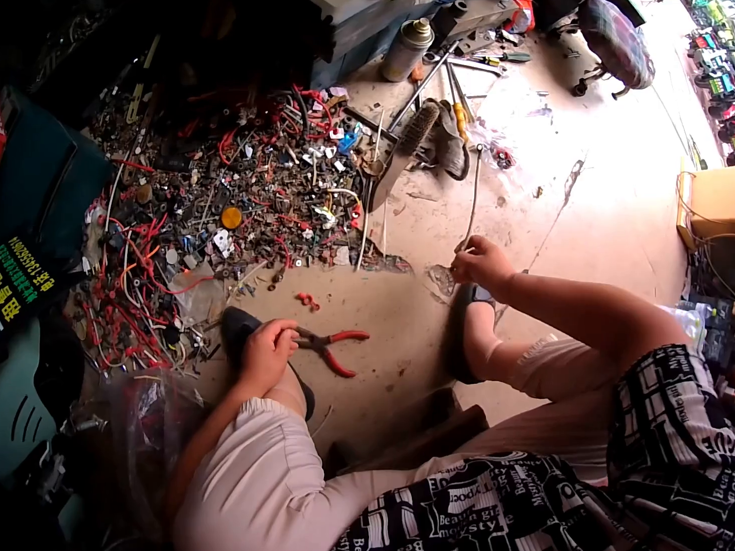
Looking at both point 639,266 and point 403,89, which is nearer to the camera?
point 403,89

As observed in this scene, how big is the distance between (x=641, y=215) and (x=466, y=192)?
776 millimetres

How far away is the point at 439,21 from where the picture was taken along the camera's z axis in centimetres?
48.3

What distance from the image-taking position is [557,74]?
64.4cm

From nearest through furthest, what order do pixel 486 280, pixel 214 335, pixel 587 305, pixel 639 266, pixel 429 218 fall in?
1. pixel 587 305
2. pixel 486 280
3. pixel 214 335
4. pixel 429 218
5. pixel 639 266

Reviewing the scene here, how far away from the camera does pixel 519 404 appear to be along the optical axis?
0.667 meters

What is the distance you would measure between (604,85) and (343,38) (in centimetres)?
102.1

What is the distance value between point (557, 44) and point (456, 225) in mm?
756

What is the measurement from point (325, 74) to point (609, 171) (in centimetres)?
87.0

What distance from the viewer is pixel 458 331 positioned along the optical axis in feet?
2.006

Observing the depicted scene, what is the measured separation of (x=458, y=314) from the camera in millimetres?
608

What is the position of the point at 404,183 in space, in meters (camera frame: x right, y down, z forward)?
(0.069, -0.179, 0.581)

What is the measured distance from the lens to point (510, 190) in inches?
24.18

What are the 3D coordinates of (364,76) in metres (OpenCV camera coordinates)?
(-0.021, -0.409, 0.542)

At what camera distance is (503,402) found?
662mm

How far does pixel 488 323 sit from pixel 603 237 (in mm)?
538

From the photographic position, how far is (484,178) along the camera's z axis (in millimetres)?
602

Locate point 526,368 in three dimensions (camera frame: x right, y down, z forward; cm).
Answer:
(24.1, 14.6, 41.4)

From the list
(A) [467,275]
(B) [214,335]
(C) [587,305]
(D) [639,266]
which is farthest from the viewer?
(D) [639,266]

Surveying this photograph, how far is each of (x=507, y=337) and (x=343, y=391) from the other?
0.387 m

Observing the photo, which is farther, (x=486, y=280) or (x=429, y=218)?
(x=429, y=218)

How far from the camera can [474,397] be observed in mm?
652

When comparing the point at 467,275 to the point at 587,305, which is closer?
the point at 587,305
